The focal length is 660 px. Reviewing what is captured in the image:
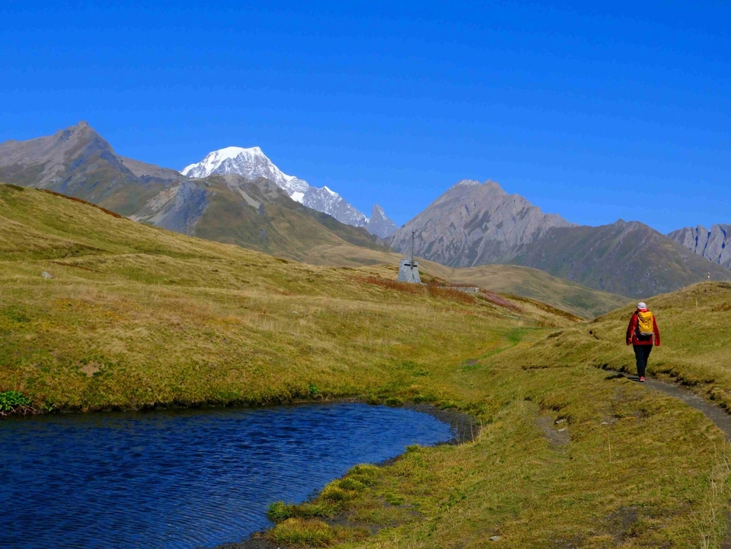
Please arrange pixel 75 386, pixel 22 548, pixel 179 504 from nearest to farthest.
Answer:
pixel 22 548
pixel 179 504
pixel 75 386

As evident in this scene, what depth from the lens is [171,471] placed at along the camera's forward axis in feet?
90.5

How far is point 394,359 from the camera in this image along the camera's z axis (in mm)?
62117

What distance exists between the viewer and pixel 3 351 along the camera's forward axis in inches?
1593

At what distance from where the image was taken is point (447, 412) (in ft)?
144

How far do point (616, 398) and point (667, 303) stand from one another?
43387mm

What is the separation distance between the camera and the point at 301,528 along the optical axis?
21388 millimetres

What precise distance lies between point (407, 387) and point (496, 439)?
62.1 ft

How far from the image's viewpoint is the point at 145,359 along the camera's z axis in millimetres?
44030

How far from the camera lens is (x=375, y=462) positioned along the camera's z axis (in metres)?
30.8

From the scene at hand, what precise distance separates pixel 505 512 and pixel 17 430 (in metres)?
25.2

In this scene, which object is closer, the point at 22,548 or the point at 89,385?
the point at 22,548

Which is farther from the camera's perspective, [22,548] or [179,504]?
[179,504]

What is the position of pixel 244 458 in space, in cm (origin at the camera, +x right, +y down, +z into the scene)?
(-552, 841, 3019)

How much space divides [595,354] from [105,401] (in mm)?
32830

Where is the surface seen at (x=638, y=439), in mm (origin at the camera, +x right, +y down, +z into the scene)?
(10207, 6172, 24962)

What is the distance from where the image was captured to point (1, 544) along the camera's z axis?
19.8 meters

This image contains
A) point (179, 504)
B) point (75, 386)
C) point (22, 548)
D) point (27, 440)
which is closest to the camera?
point (22, 548)

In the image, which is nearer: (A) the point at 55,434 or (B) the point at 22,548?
(B) the point at 22,548

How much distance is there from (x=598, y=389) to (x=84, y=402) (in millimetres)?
29112

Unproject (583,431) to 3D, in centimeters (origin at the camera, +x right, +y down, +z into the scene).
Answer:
(952, 687, 2911)

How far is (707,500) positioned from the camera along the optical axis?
1668cm

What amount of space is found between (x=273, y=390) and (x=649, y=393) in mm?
24233
